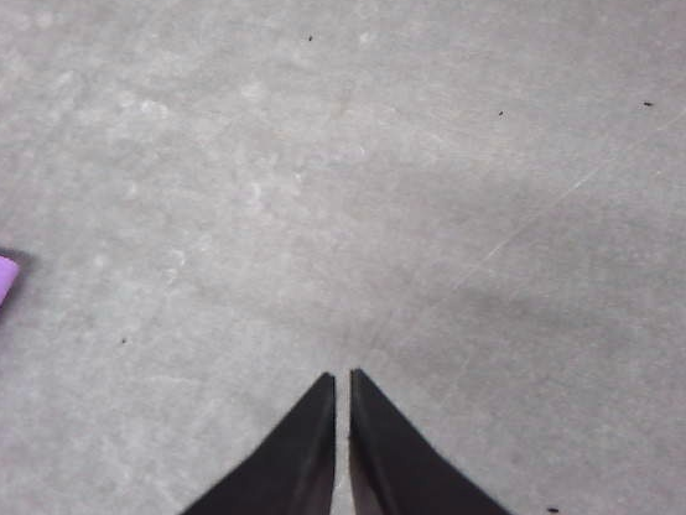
Tell me which of the spot at (25,100) and the spot at (510,384) is more distant from the lens. Format: JSON
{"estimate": "spot at (25,100)"}
